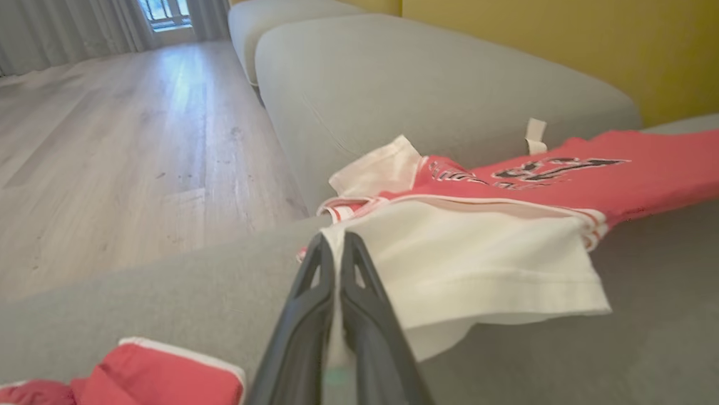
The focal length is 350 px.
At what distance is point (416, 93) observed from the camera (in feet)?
1.973

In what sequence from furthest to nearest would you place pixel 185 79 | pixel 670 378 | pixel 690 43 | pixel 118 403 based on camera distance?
pixel 185 79
pixel 690 43
pixel 670 378
pixel 118 403

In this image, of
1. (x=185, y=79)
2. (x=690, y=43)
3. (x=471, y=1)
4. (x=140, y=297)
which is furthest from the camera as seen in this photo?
(x=185, y=79)

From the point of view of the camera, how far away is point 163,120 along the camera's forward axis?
1.543 m

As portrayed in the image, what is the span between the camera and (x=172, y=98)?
1.788m

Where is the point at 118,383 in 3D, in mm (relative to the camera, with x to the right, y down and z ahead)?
(-125, 94, 167)

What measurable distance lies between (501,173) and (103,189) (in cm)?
124.1

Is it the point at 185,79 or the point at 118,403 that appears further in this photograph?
the point at 185,79

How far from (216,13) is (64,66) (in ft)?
4.278

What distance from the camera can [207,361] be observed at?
0.605 feet

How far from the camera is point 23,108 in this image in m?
1.828

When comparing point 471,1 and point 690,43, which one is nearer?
point 690,43

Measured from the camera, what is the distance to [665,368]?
183 mm

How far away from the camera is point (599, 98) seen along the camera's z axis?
61.9 centimetres

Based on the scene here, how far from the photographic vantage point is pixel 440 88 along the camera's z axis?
61.0 centimetres

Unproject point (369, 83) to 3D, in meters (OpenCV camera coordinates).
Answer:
(0.018, -0.219, 0.655)

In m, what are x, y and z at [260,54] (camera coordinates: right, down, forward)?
(-0.335, -0.501, 1.174)

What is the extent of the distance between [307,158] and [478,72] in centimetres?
36.2

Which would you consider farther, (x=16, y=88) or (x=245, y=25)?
(x=16, y=88)

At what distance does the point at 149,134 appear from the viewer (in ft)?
4.651

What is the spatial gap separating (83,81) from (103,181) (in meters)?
1.643

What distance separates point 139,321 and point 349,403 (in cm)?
15.9

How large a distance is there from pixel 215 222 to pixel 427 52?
0.684m
